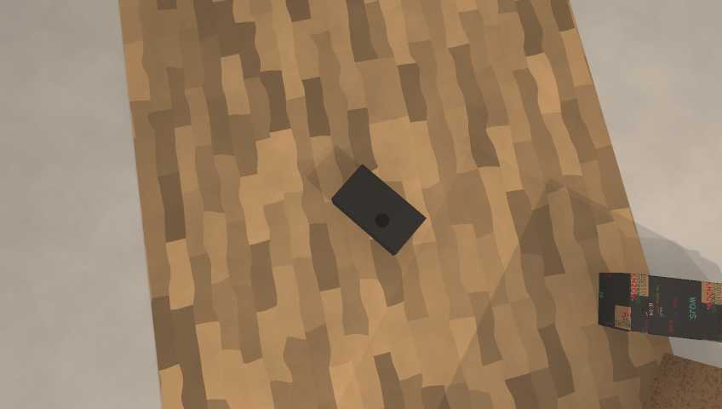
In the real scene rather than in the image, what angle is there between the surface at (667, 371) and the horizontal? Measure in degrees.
90
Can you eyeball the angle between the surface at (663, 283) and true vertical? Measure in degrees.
90
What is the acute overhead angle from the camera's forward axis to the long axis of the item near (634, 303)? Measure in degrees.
85
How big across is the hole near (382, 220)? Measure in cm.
1
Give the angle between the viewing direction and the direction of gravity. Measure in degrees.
9
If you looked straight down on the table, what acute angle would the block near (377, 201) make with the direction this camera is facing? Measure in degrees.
51
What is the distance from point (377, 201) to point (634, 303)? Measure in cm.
19
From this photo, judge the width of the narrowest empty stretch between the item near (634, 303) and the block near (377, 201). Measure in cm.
14
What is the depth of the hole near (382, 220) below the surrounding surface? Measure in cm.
1
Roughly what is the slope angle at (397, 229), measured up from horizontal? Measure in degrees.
0
